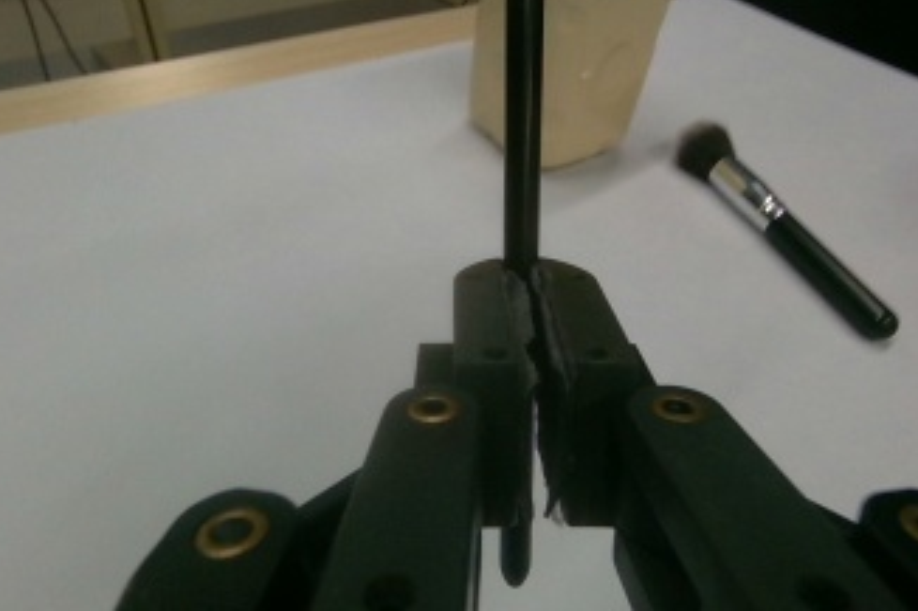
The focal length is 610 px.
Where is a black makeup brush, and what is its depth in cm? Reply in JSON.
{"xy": [708, 159], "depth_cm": 35.8}
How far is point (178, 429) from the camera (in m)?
0.220
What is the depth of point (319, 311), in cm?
26.6
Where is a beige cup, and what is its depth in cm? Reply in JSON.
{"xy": [584, 111], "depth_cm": 32.8}
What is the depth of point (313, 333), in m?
0.257
